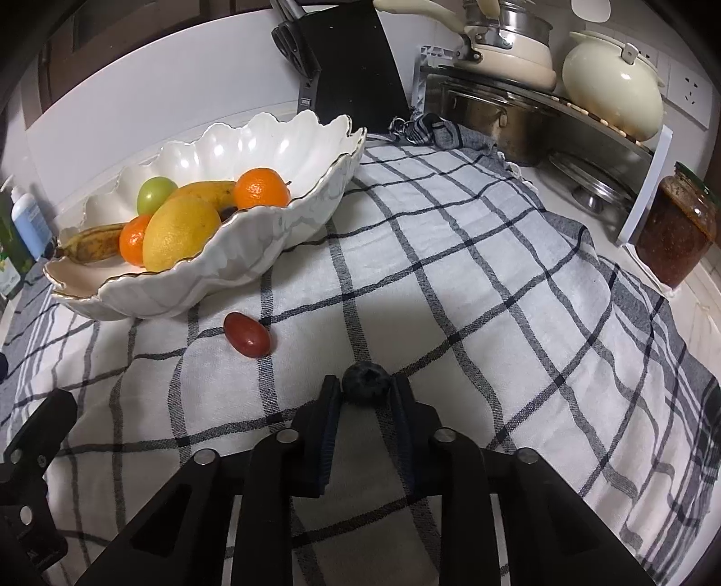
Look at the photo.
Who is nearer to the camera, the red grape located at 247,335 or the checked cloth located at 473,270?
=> The red grape is nearer.
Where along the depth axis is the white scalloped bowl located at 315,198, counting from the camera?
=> I'd estimate 13.1cm.
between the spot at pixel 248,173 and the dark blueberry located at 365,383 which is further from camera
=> It's the spot at pixel 248,173.
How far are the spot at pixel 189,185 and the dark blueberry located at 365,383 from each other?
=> Looks like 22.0cm.
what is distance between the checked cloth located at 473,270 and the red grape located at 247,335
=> Best guess: 15.1cm.
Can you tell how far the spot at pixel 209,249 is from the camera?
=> Approximately 9.7cm.
